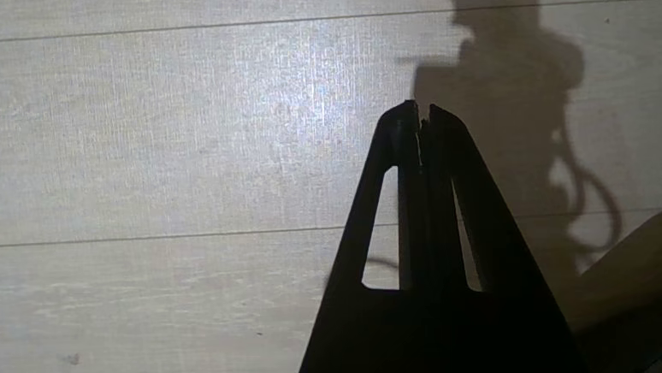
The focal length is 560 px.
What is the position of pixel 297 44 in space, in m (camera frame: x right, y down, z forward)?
(-0.030, -0.134, 0.517)

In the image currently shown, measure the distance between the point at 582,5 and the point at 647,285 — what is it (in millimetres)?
284

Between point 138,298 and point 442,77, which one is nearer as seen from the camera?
point 442,77

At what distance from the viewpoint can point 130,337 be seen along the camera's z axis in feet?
1.973

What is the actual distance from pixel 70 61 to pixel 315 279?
0.315 meters

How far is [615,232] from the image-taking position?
53.2 centimetres

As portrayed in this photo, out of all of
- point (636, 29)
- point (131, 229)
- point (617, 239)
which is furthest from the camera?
point (131, 229)

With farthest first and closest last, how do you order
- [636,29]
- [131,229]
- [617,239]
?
[131,229]
[617,239]
[636,29]

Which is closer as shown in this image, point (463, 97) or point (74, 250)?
point (463, 97)

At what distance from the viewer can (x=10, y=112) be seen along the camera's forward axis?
55.7 centimetres

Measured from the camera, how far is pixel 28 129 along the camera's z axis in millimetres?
560

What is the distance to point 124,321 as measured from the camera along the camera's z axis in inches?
23.54

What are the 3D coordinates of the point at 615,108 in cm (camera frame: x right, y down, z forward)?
(27.0, -7.4, 50.4)

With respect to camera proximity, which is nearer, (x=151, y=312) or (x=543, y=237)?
(x=543, y=237)

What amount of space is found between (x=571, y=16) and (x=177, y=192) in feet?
1.350

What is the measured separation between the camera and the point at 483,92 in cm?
51.2

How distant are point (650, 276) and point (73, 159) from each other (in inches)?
22.89

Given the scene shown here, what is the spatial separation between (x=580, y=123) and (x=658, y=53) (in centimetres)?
9.5

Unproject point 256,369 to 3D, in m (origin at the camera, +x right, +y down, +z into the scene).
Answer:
(-0.075, 0.187, 0.597)

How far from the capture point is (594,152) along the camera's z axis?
1.692 feet

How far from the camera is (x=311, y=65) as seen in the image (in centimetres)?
52.0

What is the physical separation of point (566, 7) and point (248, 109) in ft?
1.023

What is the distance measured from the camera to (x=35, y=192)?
575 mm
